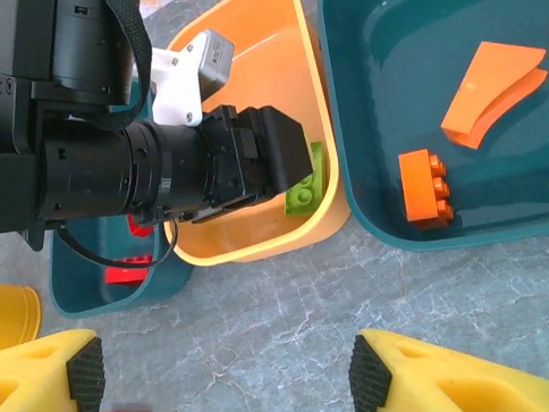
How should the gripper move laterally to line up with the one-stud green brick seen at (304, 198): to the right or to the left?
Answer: right
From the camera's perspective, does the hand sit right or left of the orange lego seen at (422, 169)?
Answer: left
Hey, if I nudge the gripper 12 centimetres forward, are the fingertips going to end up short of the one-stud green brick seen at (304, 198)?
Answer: Yes
